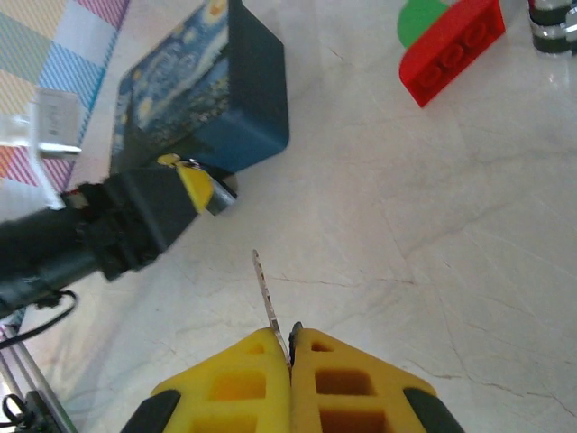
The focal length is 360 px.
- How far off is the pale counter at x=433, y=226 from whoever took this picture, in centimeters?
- 21.5 centimeters
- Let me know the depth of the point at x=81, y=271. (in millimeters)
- 234 millimeters
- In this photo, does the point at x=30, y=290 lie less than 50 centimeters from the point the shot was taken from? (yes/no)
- Yes
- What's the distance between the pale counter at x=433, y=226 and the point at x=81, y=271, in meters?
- 0.228 meters
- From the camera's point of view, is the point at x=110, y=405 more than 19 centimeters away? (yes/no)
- Yes
